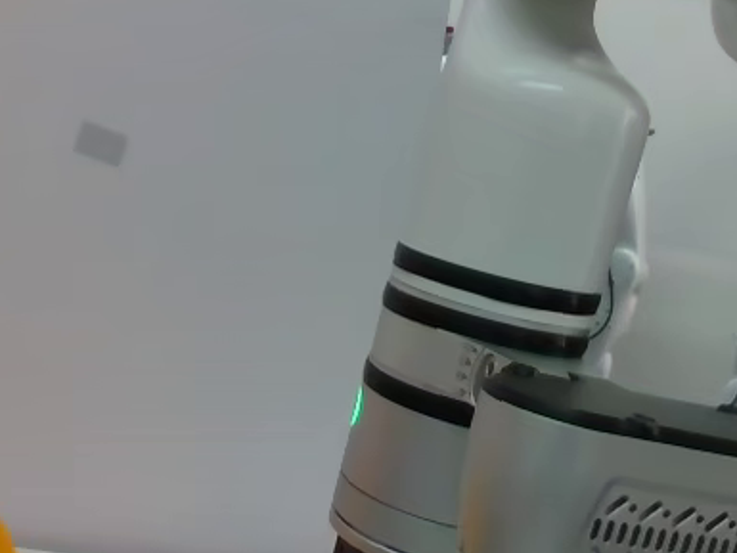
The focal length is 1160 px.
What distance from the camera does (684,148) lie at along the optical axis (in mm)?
2672

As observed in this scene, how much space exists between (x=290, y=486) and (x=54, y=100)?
281 millimetres

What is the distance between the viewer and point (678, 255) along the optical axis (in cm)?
271.1

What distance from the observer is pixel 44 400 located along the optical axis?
2.381 ft

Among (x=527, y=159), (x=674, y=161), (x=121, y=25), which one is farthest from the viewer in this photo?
(x=674, y=161)

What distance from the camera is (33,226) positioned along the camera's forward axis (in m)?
0.712

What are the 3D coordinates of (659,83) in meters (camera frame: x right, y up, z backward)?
(0.639, 0.426, -2.649)

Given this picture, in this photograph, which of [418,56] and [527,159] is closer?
[527,159]

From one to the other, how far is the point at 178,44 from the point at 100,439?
25.0 cm

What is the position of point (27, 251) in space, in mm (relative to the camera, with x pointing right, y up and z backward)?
(-210, 16, -714)

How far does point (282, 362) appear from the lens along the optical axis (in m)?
0.729

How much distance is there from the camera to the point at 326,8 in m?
0.702

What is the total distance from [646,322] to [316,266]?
2124 millimetres

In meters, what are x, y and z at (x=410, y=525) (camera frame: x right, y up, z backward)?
(0.012, -0.073, -0.339)

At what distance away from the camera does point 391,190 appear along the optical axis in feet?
2.353

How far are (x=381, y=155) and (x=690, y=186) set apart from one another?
210.0cm

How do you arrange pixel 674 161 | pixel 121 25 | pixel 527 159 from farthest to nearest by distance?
pixel 674 161, pixel 121 25, pixel 527 159

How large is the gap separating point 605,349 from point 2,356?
169.9 cm

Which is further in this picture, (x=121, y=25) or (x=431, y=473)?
(x=121, y=25)

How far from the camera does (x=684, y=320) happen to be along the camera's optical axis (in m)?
2.736

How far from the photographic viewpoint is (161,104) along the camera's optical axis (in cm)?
70.5

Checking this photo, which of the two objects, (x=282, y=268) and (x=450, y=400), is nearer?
(x=450, y=400)
